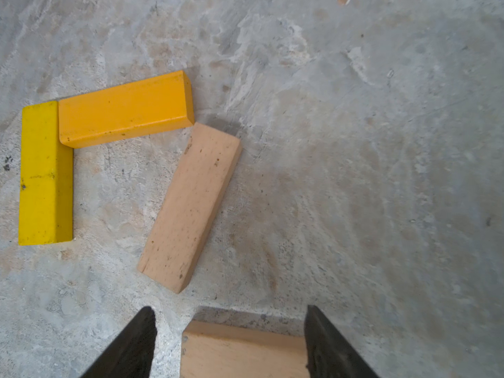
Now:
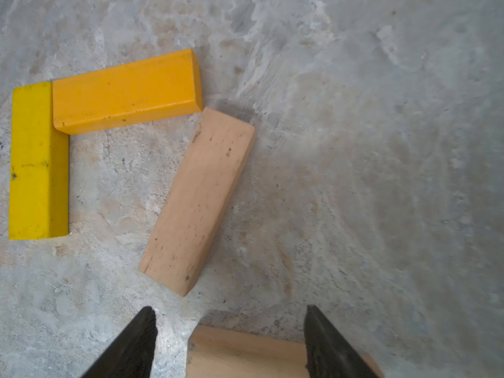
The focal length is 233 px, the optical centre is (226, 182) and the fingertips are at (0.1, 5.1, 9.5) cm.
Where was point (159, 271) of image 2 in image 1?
[156, 270]
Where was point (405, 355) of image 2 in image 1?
[379, 343]
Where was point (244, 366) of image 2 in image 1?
[233, 355]
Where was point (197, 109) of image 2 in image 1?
[189, 124]
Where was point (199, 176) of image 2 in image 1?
[191, 184]
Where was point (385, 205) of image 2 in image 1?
[358, 206]
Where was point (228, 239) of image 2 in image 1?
[218, 241]
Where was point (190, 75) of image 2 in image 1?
[183, 94]
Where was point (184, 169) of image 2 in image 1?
[177, 178]
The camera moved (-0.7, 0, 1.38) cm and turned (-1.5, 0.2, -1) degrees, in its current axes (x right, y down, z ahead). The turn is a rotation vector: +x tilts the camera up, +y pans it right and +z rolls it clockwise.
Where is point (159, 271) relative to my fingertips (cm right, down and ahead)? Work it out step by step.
Match in image 1: (156, 270)
Lens distortion: small
With the camera's turn undone = (156, 270) rotated by (1.5, -0.2, 1) degrees = (154, 262)
Disparity in y = 262 - 271 = -9 px, too small to triangulate
Depth ≈ 12.3 cm
Right of the camera ≈ -3.5 cm
Down from the camera ≈ 4.3 cm
Offset = (right, down, depth) - fingertips = (-3.5, 4.3, 12.3) - (0.1, 5.1, 9.5) = (-3.6, -0.8, 2.8) cm
Would closing now pinch that exact spot? no
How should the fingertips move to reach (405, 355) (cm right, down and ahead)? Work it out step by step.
Match in image 1: (379, 343)
Lens distortion: small
With the camera's turn undone = (379, 343) rotated by (1.5, -0.2, 1) degrees = (372, 336)
Disparity in x = 372 - 405 = -33 px
Pixels from centre = 372 - 226 = 146 px
Depth = (focal length × move right - pixels from centre × move ahead) / disparity = (233 × (-0.7) - 146 × 1.38) / (-33) = (-163.1 - 201.48) / (-33) = -364.58 / (-33) = 11.0 cm
Right of the camera ≈ 8.5 cm
Down from the camera ≈ 7.6 cm
Offset = (right, down, depth) - fingertips = (8.5, 7.6, 11.0) - (0.1, 5.1, 9.5) = (8.4, 2.5, 1.5) cm
Would closing now pinch that exact spot? no
